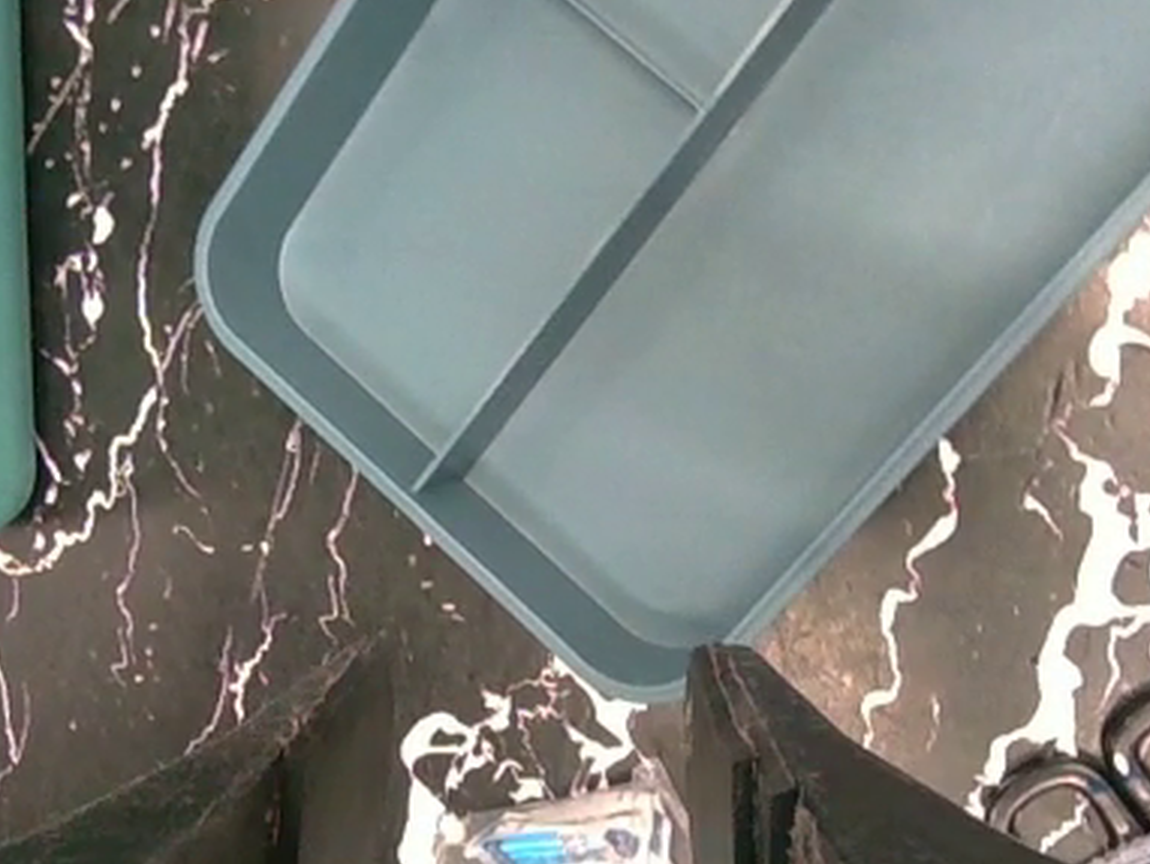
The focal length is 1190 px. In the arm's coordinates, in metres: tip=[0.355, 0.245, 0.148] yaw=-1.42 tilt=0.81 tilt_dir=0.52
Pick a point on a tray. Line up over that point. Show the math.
Tray: at (708, 127)
Where the gripper would land: (749, 533)
Error right in the image: about -0.007 m
Error up in the image: about 0.086 m
Image right, in the arm's axes = (cos(yaw), sin(yaw)) = (cos(-1.42), sin(-1.42)) = (0.150, -0.989)
Image up, in the arm's axes = (-sin(yaw), cos(yaw)) = (0.989, 0.150)
Move = error right * image right + error up * image up = -0.007 * (0.150, -0.989) + 0.086 * (0.989, 0.150) = (0.084, 0.020) m
Goal = tip + move = (0.355, 0.245) + (0.084, 0.020) = (0.439, 0.265) m
Distance to move = sqrt(0.084^2 + 0.020^2) = 0.086 m
Lined up already (within 0.02 m)? 0.086 >= 0.02, so no
